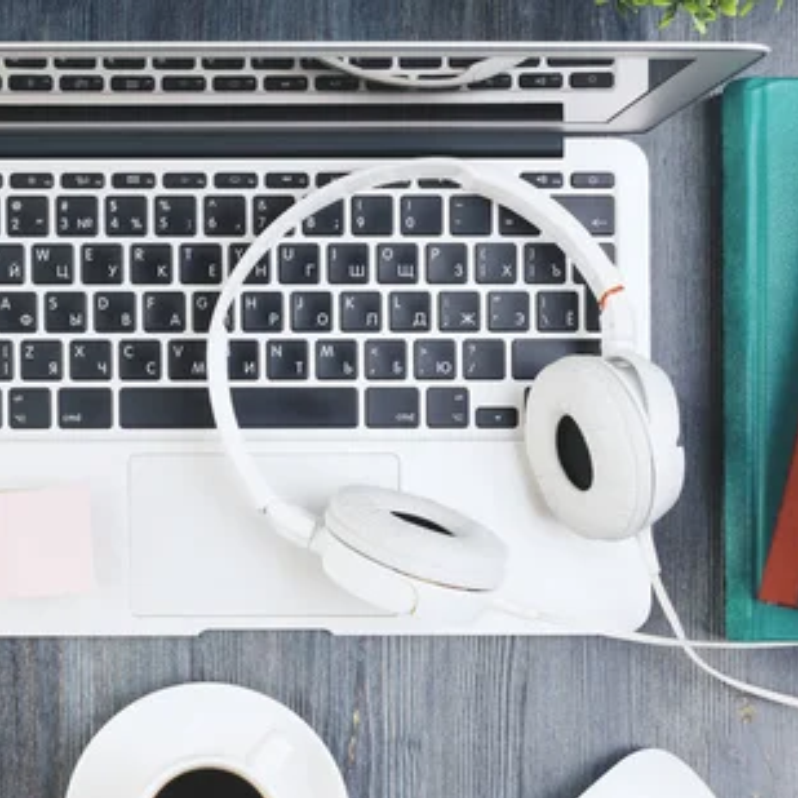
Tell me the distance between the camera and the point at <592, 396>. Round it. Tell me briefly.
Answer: I'd estimate 57 cm.
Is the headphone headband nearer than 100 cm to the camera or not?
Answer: Yep.
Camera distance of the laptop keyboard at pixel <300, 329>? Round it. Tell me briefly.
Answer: I'd say 61 cm.
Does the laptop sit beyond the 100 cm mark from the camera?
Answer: Nope.
